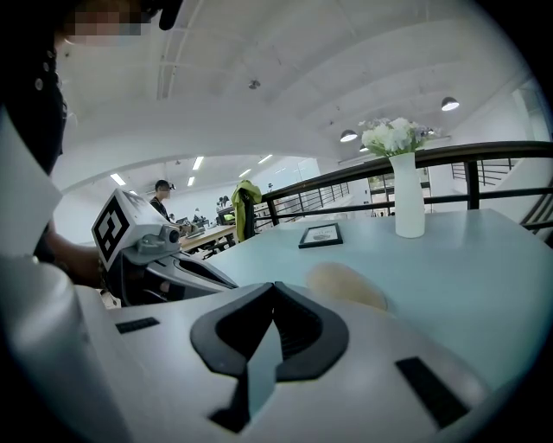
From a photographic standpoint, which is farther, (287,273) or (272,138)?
(272,138)

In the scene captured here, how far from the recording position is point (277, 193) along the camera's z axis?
1.111 metres

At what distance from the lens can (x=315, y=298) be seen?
76 millimetres

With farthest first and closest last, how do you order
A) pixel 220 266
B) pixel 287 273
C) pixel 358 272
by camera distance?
pixel 220 266 > pixel 287 273 > pixel 358 272

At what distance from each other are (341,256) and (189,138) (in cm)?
284.8

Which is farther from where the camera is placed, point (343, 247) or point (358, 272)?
point (343, 247)

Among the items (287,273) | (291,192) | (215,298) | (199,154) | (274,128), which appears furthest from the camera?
(274,128)

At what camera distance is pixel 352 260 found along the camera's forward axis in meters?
0.295

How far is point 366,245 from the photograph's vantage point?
336mm

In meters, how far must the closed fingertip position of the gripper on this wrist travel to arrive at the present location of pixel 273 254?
0.363

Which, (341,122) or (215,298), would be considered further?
(341,122)

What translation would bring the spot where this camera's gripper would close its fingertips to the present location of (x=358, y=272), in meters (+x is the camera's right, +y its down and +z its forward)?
(0.182, 0.067, 0.136)

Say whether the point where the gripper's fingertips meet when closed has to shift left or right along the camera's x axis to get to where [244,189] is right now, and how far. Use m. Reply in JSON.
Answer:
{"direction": "left", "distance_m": 0.288}

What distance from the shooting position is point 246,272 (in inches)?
14.91

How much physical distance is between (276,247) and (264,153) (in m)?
3.152

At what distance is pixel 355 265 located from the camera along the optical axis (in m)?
0.274

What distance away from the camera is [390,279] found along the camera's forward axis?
19.0 centimetres

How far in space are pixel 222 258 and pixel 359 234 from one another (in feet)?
1.873

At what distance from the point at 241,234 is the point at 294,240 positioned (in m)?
0.790

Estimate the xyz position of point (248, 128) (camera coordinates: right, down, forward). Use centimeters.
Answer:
(-66.1, -206.4, 265.7)

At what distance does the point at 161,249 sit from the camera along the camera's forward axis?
12.8cm

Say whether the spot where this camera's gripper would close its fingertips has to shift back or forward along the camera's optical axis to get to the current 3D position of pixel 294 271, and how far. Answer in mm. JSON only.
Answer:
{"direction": "forward", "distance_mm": 223}

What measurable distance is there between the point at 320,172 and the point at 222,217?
13.638ft

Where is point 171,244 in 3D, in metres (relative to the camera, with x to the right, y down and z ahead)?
(-0.142, 0.037, 0.146)

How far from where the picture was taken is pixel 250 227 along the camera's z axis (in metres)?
1.144

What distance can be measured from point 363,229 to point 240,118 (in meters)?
3.223

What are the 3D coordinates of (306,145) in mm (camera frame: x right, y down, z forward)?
(973, -2368, 3949)
